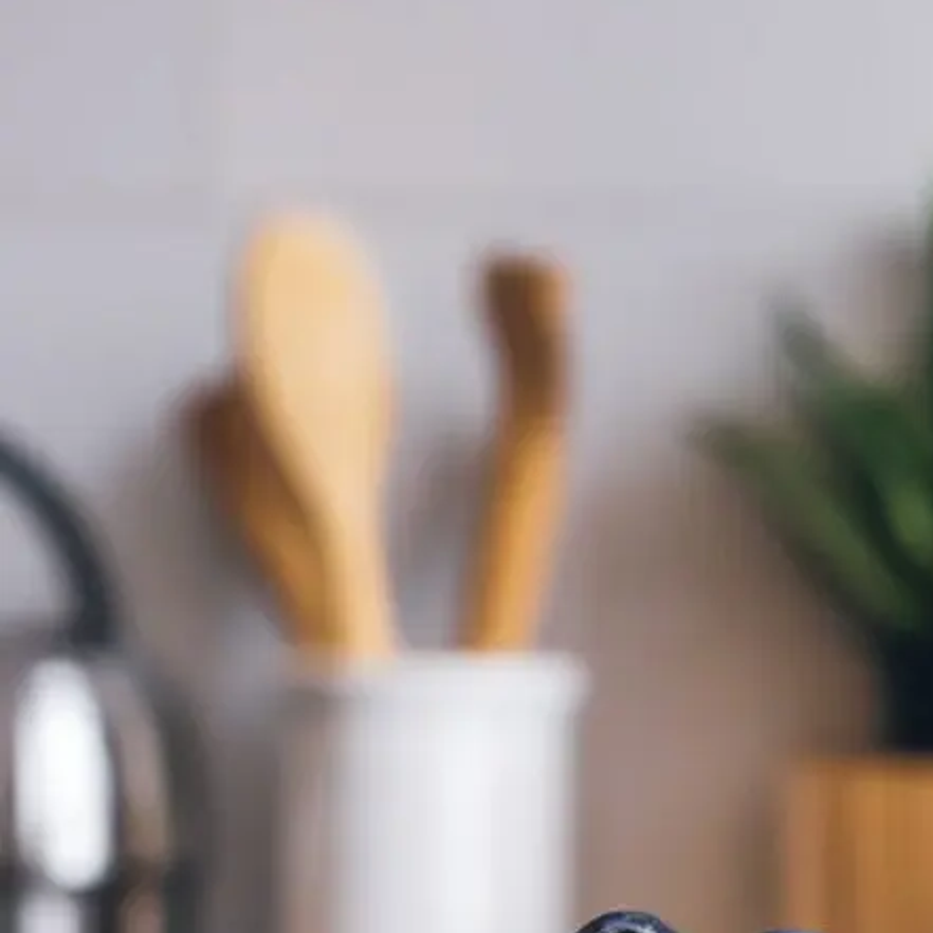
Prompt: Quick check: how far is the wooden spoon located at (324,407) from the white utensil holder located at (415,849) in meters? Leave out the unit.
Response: 0.15

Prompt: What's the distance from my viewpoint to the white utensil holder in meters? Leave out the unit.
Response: 1.50

